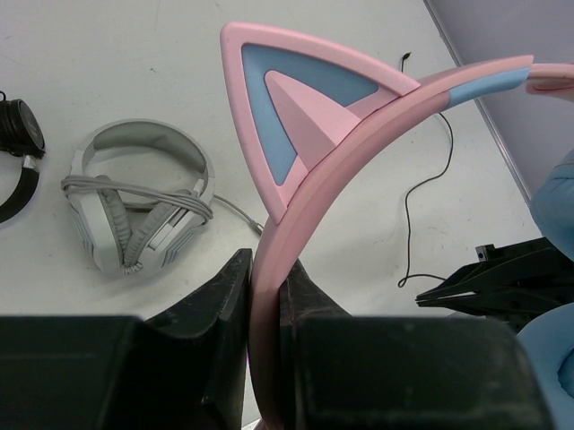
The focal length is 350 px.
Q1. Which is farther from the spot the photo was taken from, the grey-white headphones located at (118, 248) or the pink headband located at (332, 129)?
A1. the grey-white headphones

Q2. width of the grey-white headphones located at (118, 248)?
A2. ~17.5 cm

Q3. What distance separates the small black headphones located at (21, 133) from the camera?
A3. ~41.3 cm

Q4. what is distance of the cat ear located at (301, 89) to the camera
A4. ~9.1 cm

